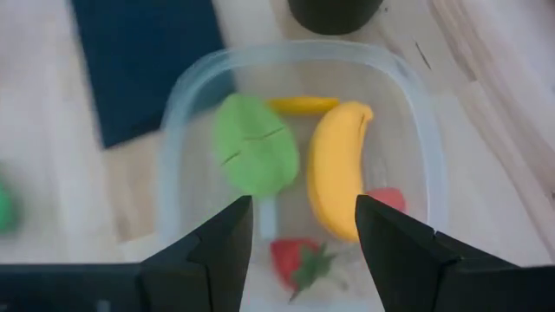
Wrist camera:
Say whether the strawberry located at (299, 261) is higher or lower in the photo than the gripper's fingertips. In the photo, the strawberry located at (299, 261) appears lower than the gripper's fingertips.
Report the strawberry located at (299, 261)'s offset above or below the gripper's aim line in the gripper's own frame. 6.3 centimetres down in the wrist view.
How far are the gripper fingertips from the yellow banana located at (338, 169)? approx 7.8 centimetres
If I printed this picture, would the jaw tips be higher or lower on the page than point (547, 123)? In the picture, the jaw tips appear lower than point (547, 123).
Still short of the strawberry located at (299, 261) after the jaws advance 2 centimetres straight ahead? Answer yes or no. Yes.
